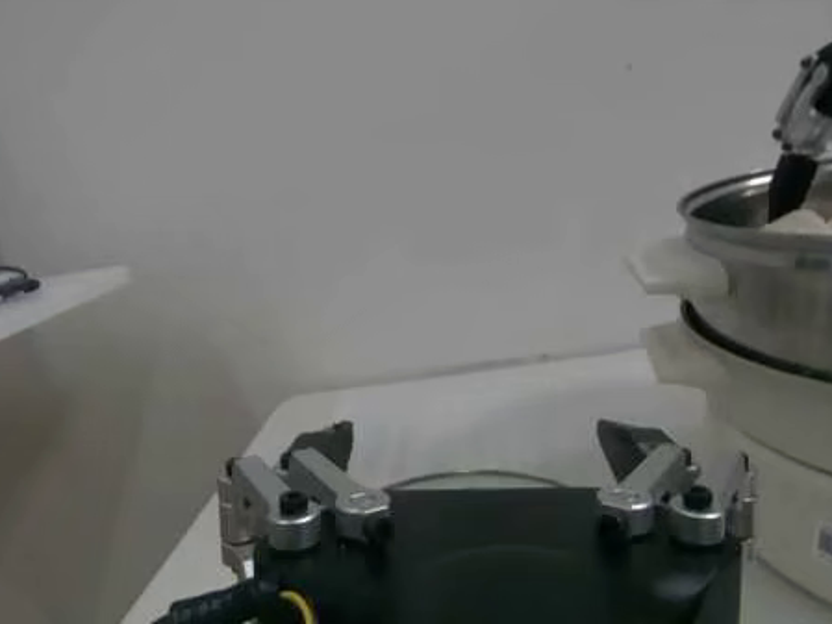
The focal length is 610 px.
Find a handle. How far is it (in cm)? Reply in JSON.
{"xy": [671, 269], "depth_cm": 35.1}
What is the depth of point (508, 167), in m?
0.697
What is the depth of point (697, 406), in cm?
58.7
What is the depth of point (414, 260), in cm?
73.4
